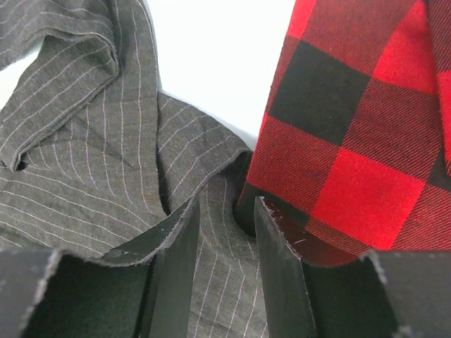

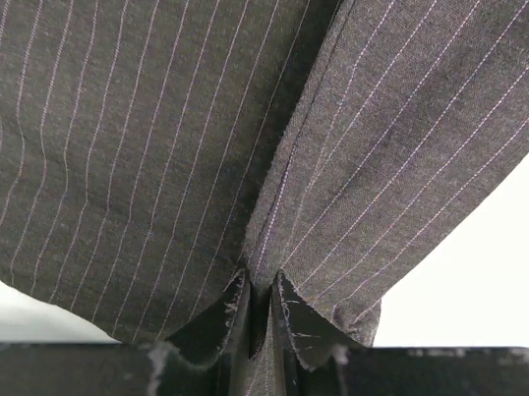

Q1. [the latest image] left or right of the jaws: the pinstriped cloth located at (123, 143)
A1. left

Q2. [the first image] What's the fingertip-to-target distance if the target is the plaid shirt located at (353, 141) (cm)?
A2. 7.2

